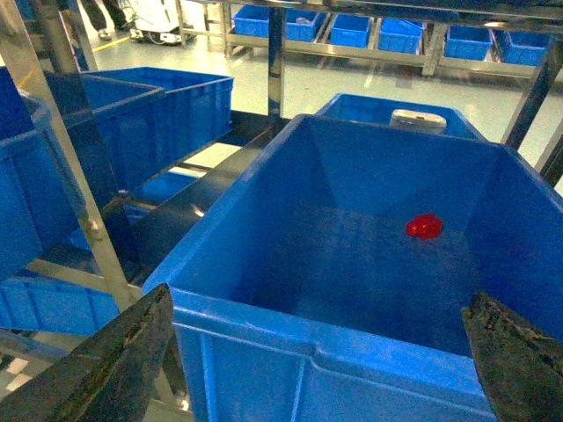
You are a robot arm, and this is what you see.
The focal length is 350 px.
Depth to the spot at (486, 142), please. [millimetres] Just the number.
581
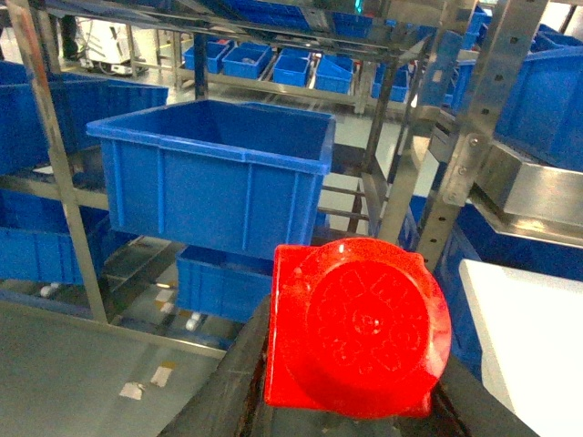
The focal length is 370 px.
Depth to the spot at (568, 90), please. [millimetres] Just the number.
632
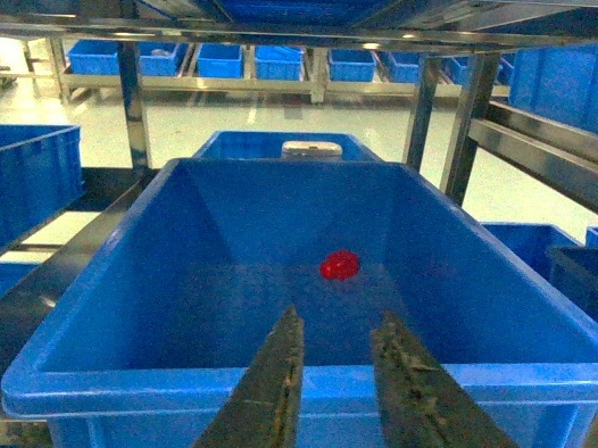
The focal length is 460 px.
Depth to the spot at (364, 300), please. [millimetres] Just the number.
641
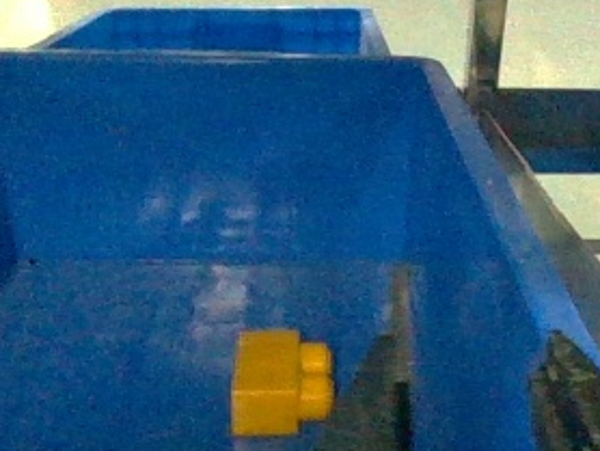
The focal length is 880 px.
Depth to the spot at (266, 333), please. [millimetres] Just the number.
542
